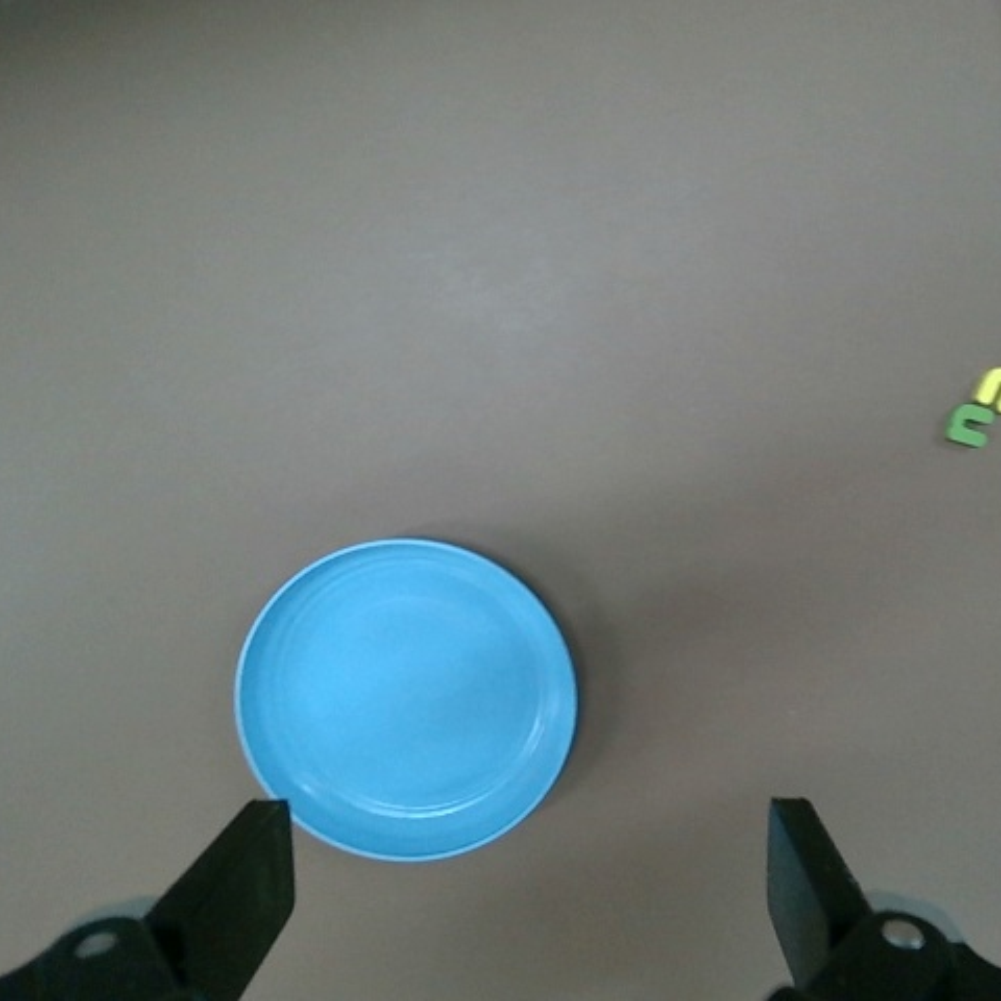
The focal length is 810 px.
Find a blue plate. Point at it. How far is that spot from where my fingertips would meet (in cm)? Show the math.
Where the fingertips would meet: pixel (533, 815), depth ≈ 16.4 cm
Blue plate: pixel (407, 693), depth ≈ 48.8 cm
Forward = object depth − fingertip depth = 48.8 − 16.4 = 32.4 cm
Right of the fingertips ≈ -9.6 cm
Down from the fingertips ≈ 4.9 cm
Total distance = √(forward² + right² + down²) = √(32.4² + (-9.6)² + 4.9²) = 34.1 cm
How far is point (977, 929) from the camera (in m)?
0.534
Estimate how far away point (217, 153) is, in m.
0.449
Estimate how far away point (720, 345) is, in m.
0.476
